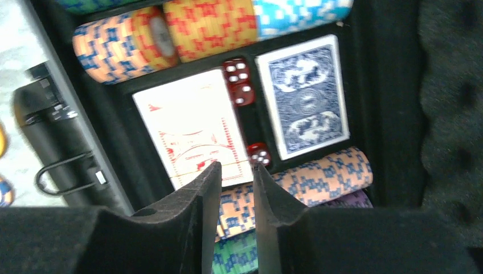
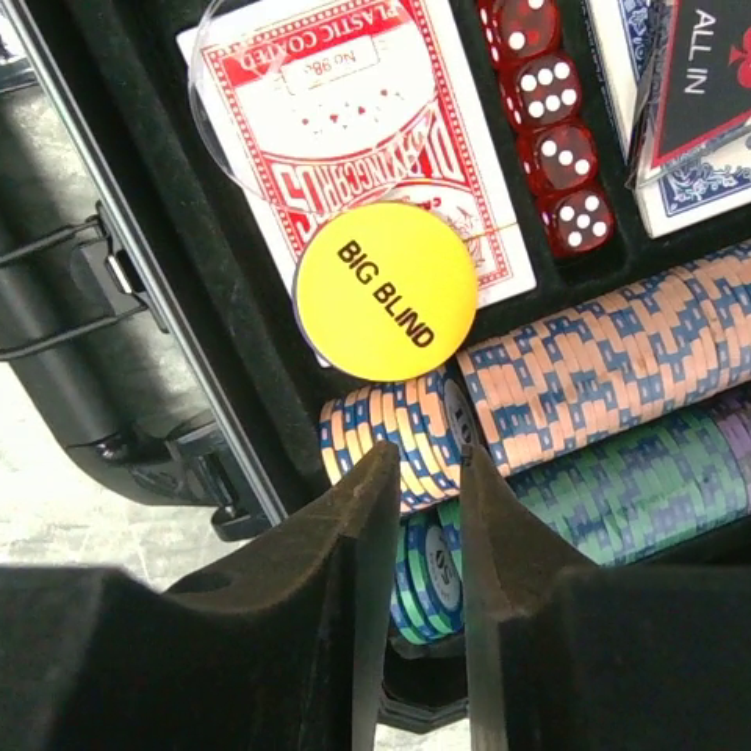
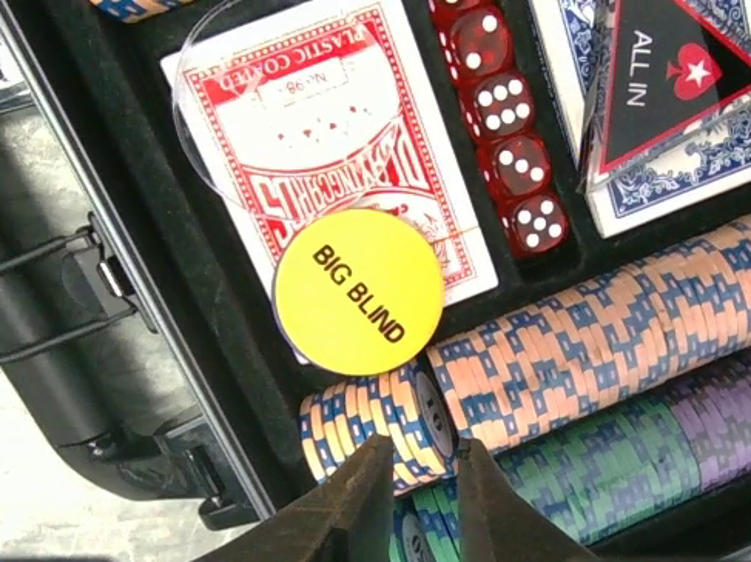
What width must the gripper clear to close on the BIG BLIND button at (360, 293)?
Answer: I'd say 4.8 cm.
